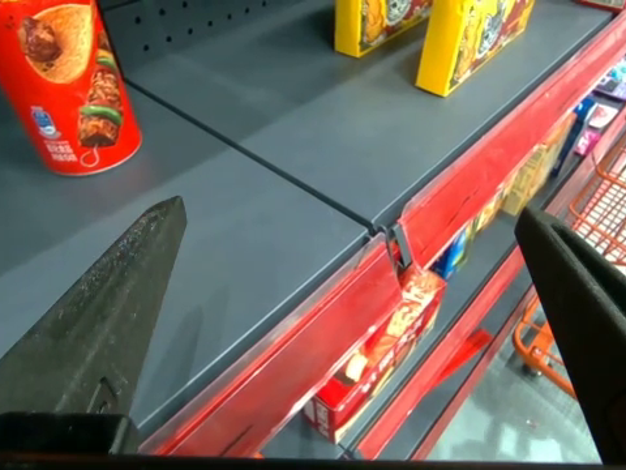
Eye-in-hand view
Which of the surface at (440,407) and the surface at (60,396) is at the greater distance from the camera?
surface at (440,407)
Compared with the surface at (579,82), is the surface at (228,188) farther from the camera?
no
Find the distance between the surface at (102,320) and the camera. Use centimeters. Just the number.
8.1
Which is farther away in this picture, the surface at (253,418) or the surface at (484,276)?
surface at (484,276)
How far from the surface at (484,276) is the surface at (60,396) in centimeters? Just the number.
77.9
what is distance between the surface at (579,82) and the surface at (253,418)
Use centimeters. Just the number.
39.5
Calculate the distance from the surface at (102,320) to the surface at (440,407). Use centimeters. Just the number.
104.5
